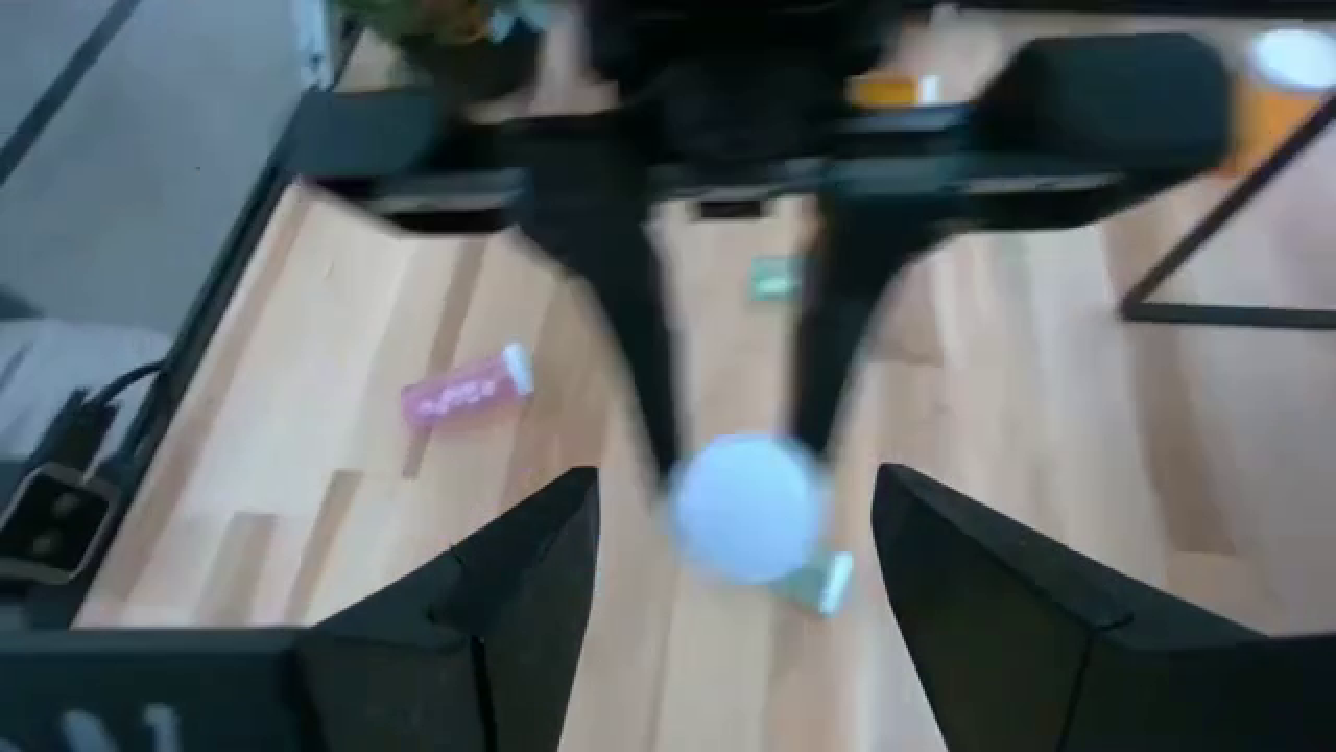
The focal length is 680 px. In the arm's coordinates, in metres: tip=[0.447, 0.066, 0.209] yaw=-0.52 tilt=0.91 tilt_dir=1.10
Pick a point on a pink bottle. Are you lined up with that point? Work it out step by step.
Pink bottle: pixel (489, 383)
Where the gripper would land if lowered vertically: (741, 506)
Offset right in the image ≈ -0.116 m
Offset up in the image ≈ 0.135 m
Image right, in the arm's axes = (cos(yaw), sin(yaw)) = (cos(-0.52), sin(-0.52)) = (0.868, -0.497)
Image up, in the arm's axes = (-sin(yaw), cos(yaw)) = (0.497, 0.868)
Move = offset right · image right + offset up · image up = -0.116 · (0.868, -0.497) + 0.135 · (0.497, 0.868) = (-0.034, 0.175) m
New position = tip + move = (0.447, 0.066) + (-0.034, 0.175) = (0.413, 0.241) m
Length of the move = √((-0.034)² + 0.175²) = 0.178 m
Lined up (within 0.02 m)? 0.178 ≥ 0.02, so no
